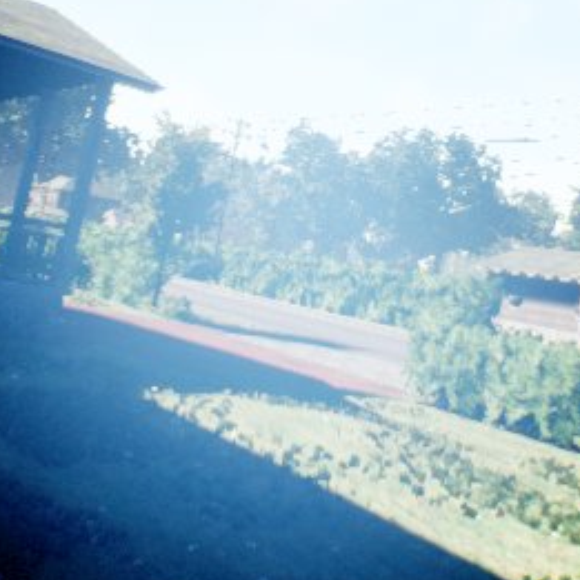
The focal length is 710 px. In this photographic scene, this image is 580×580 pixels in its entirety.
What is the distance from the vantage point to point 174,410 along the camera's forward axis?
777 centimetres

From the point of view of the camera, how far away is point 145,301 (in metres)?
25.7

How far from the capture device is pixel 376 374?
1949 centimetres

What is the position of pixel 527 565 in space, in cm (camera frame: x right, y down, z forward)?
(163, 181, 520)

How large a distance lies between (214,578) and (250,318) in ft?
87.1

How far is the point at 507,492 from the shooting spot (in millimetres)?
7045

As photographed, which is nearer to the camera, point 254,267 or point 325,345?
point 325,345

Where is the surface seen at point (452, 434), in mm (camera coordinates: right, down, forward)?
(2669, 2243, 12116)

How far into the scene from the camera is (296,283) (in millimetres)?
45033

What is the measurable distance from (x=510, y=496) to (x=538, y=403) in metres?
7.41

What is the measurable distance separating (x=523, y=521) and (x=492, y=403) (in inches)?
360

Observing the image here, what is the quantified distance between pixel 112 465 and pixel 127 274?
21.3 meters

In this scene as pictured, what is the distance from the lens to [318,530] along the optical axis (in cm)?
526

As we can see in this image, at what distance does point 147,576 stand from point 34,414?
3116 millimetres

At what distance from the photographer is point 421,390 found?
16.6 m

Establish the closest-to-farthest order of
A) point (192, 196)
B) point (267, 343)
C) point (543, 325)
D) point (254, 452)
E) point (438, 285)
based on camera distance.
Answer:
point (254, 452) → point (267, 343) → point (192, 196) → point (438, 285) → point (543, 325)

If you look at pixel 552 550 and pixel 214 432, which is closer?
pixel 552 550

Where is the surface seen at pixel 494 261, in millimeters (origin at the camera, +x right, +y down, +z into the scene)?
(15018, -2282, 51796)

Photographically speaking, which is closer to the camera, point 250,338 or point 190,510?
point 190,510

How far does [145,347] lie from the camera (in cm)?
1368

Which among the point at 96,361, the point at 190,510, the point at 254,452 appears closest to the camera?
the point at 190,510

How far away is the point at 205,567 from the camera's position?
4404 mm

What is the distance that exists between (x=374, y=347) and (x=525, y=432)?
1211 centimetres
